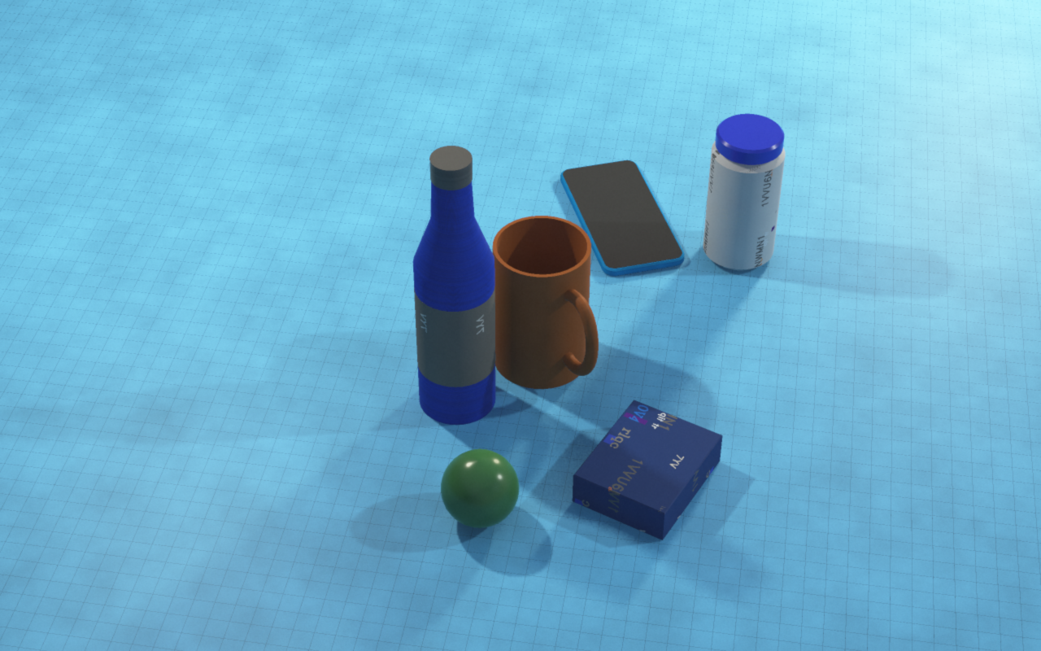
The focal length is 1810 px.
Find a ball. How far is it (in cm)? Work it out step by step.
Pixel: (480, 488)
Edges: (479, 449), (479, 527)
Size in pixels = 527 - 449 = 78 px
Physical size: about 5.5 cm
Depth = focal length * physical size / size in pixels = 1810 * 5.5 / 78 = 127.6 cm
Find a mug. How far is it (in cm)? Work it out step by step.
Pixel: (543, 305)
Edges: (543, 215), (547, 388)
Size in pixels = sqrt((547 - 543)^2 + (388 - 215)^2) = 173 px
Physical size: about 13.5 cm
Depth = focal length * physical size / size in pixels = 1810 * 13.5 / 173 = 141.2 cm
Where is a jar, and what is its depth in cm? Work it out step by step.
Pixel: (744, 191)
Edges: (734, 270), (752, 114)
Size in pixels = sqrt((752 - 734)^2 + (270 - 114)^2) = 157 px
Physical size: about 13.4 cm
Depth = focal length * physical size / size in pixels = 1810 * 13.4 / 157 = 154.5 cm
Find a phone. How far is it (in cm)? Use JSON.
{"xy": [621, 218], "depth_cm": 157.8}
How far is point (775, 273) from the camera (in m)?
1.534
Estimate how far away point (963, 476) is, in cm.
135.4
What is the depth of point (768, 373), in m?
1.439
